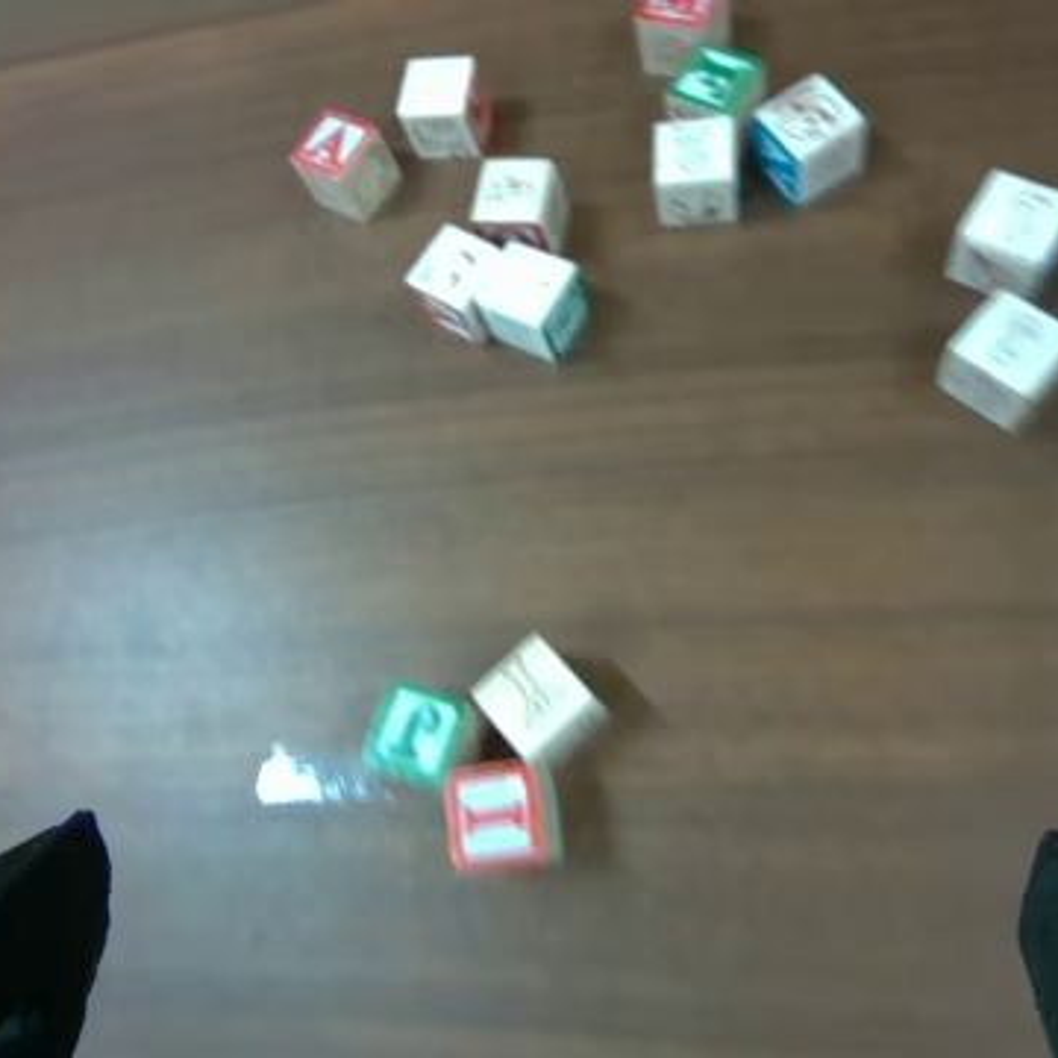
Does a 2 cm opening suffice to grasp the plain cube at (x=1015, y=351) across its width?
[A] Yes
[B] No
[B]
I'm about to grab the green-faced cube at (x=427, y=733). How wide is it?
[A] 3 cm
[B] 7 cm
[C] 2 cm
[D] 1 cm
[A]
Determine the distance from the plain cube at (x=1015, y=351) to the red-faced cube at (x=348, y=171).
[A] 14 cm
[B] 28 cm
[B]
